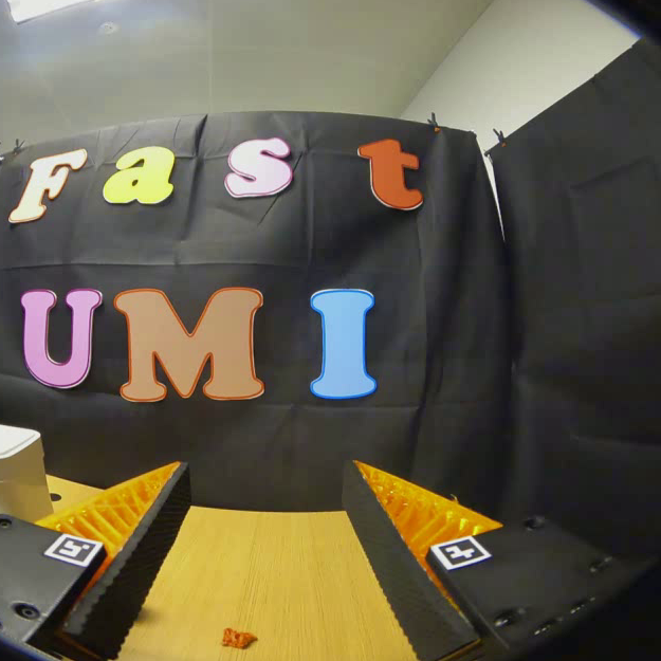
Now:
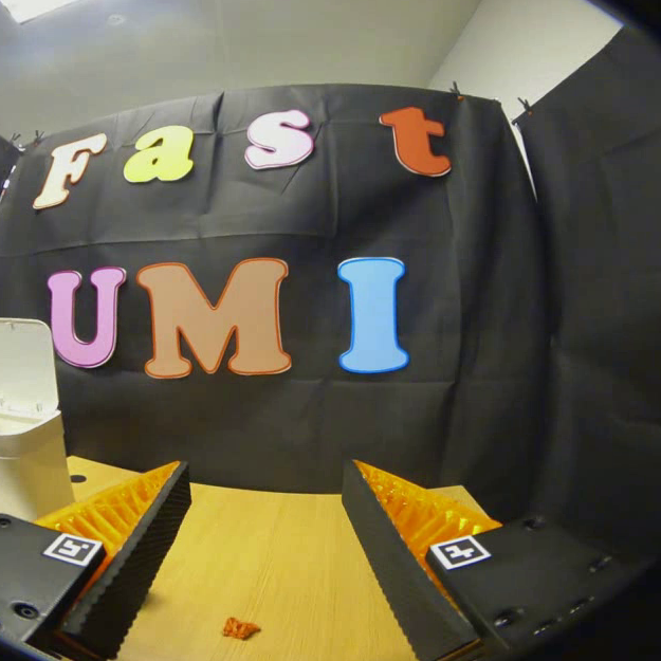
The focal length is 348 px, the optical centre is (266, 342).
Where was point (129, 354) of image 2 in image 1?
[104, 377]
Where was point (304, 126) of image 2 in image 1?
[284, 155]
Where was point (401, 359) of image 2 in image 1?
[369, 385]
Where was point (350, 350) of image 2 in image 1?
[321, 377]
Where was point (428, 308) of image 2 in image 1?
[397, 337]
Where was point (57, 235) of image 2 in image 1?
[33, 251]
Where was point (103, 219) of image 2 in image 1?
[80, 239]
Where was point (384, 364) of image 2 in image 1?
[353, 390]
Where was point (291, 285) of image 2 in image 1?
[265, 314]
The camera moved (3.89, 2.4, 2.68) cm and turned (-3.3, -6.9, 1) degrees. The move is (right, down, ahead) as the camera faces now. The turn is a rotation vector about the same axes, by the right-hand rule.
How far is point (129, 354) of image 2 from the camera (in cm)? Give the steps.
In image 1: (104, 377)
Lens distortion: too large to triangulate
Depth by eye ≈ 83.4 cm
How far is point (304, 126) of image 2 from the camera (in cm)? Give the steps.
In image 1: (284, 155)
Lens distortion: too large to triangulate
Depth by eye ≈ 84.6 cm
